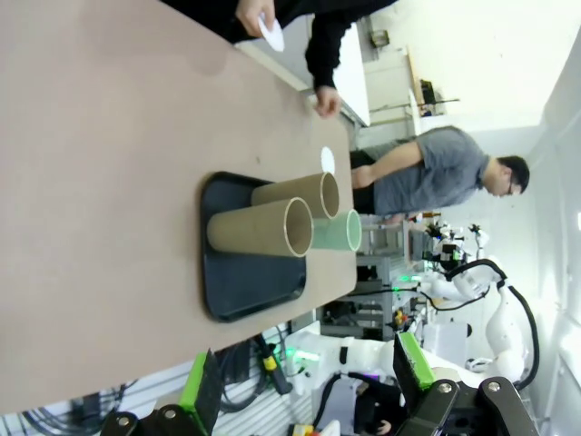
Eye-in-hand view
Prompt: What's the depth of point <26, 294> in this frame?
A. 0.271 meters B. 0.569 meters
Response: A

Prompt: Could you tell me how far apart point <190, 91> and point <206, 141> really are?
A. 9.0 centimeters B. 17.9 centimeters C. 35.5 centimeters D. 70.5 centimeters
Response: A

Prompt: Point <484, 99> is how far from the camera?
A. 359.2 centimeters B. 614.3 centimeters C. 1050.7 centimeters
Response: A

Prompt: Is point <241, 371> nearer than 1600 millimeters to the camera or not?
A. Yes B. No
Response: A

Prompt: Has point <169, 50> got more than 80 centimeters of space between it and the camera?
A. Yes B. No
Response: B

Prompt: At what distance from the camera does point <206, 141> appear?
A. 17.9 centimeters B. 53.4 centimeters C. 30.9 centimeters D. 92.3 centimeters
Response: B

